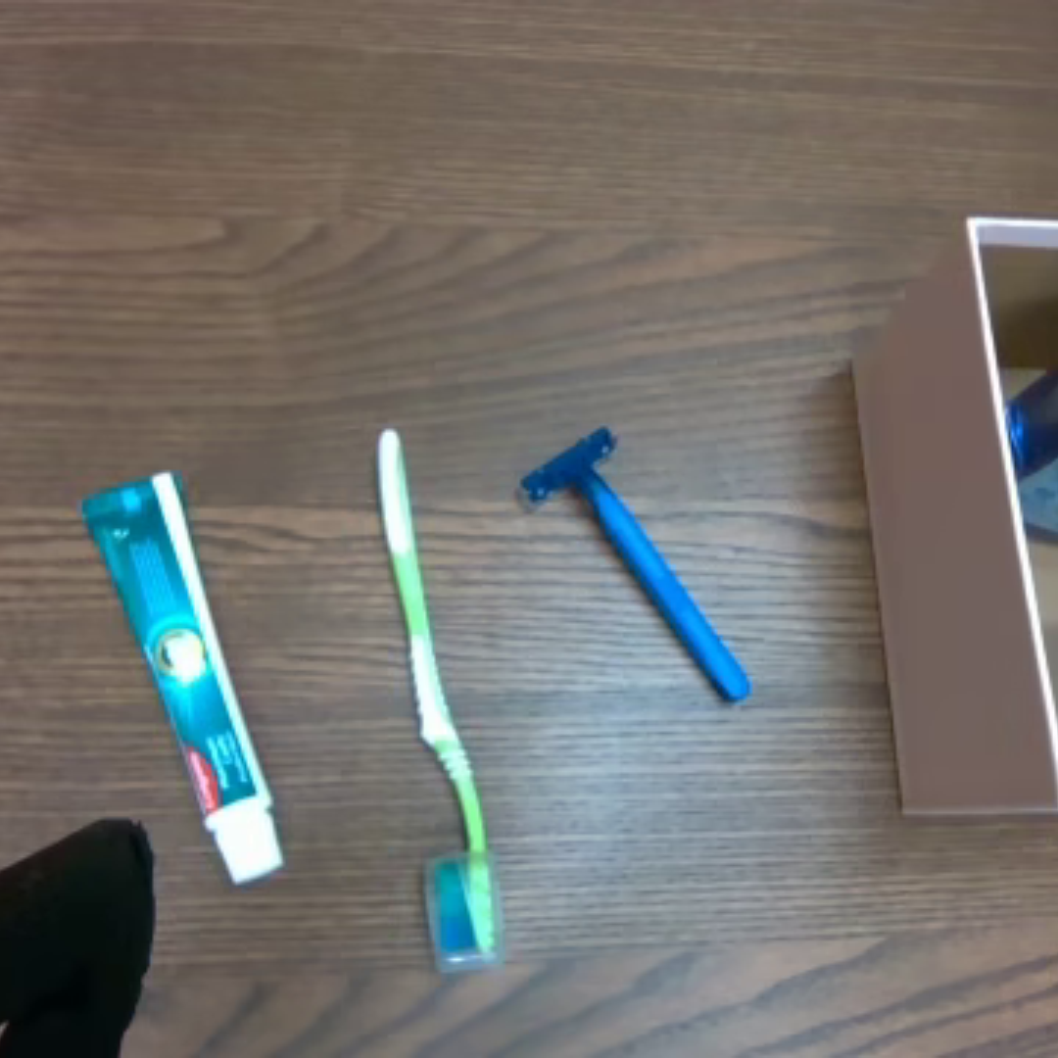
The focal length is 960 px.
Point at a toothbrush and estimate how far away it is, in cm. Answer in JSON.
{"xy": [462, 886], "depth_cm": 31.4}
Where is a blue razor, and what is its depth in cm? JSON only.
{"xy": [568, 471], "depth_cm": 35.9}
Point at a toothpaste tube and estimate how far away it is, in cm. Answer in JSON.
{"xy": [136, 512], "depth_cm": 33.5}
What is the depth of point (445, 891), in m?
0.314
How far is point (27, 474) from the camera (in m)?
0.341
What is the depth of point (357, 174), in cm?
39.7
